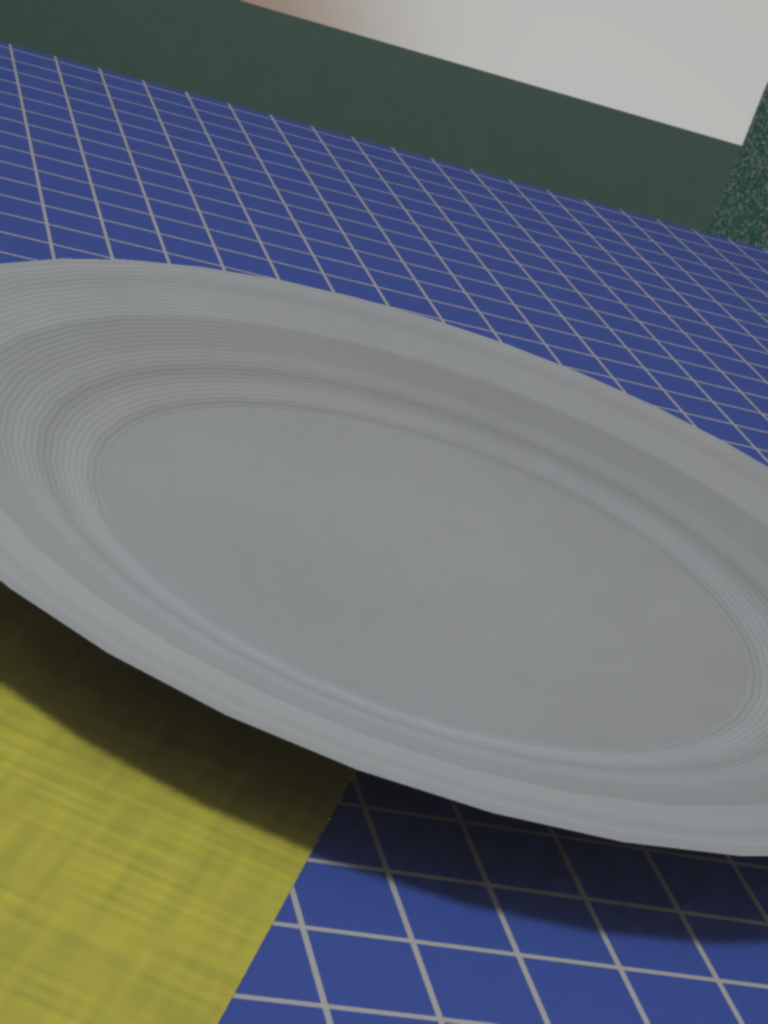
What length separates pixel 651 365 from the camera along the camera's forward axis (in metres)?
0.67

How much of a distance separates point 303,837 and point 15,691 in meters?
0.06

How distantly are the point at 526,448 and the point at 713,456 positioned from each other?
0.05 metres

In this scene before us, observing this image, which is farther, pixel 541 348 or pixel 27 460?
pixel 541 348

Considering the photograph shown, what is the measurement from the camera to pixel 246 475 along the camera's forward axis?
0.46 m

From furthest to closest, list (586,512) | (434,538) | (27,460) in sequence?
(586,512) → (434,538) → (27,460)

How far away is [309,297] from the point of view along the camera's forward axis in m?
0.55

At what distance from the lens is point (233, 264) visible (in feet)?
2.04

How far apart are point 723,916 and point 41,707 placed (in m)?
0.13

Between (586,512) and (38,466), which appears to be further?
(586,512)

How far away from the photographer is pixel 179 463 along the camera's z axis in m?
0.45

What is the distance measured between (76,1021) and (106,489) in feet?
0.56

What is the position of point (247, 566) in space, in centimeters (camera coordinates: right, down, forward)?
(-2.9, 1.2, 41.3)

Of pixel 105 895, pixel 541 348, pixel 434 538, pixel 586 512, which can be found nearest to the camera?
pixel 105 895

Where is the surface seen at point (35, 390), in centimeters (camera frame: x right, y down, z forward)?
(-8.0, -2.8, 44.7)

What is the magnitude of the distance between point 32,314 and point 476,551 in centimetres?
12.3

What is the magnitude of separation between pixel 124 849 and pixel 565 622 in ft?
0.51

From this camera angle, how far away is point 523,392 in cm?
54.8

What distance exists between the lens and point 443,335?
0.56 metres

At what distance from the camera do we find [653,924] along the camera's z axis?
13.54 inches

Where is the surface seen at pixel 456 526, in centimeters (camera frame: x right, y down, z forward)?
(1.7, 0.3, 47.0)

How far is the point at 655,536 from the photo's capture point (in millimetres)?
504

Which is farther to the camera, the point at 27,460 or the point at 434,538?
the point at 434,538
